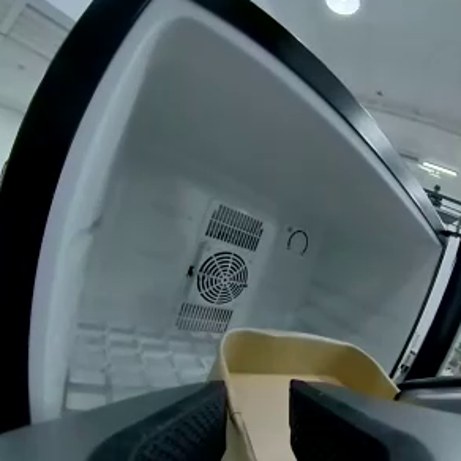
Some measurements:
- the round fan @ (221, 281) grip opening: 75 millimetres
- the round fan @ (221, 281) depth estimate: 342 millimetres
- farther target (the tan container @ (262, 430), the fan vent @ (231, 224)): the fan vent
